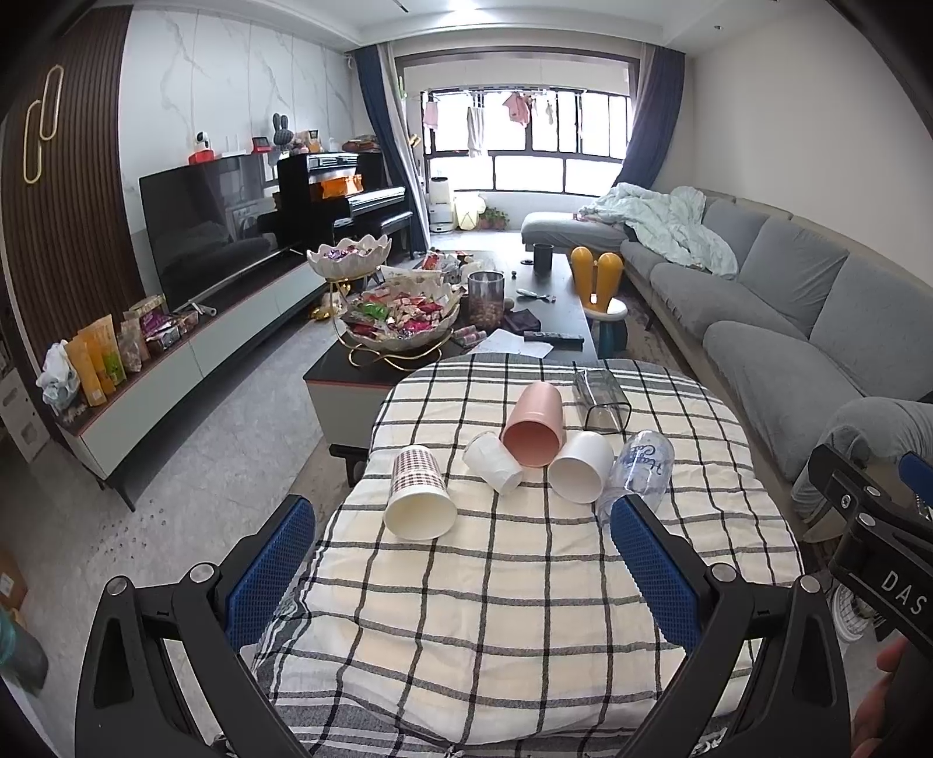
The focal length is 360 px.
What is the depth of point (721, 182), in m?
1.959
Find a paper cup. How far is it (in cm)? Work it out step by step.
Pixel: (419, 511)
Opposite edges: (391, 488), (452, 500)
Span in the image = sqrt((452 - 391)^2 + (500 - 488)^2) = 62 px
Real span: about 6.2 cm
Depth = focal length * real span / span in the image = 360 * 6.2 / 62 = 36.0 cm
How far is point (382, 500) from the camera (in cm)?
40.6
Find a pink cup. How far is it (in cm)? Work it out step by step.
Pixel: (532, 435)
Opposite edges: (512, 412), (564, 439)
Span in the image = sqrt((564 - 512)^2 + (439 - 412)^2) = 59 px
Real span: about 7.1 cm
Depth = focal length * real span / span in the image = 360 * 7.1 / 59 = 43.3 cm
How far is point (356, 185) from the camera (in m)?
2.169
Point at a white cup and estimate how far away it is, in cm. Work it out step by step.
Pixel: (487, 456)
Opposite edges: (474, 439), (512, 490)
Span in the image = sqrt((512 - 474)^2 + (490 - 439)^2) = 64 px
Real span: about 7.5 cm
Depth = focal length * real span / span in the image = 360 * 7.5 / 64 = 42.2 cm
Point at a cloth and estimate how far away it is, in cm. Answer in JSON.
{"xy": [497, 632], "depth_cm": 27.4}
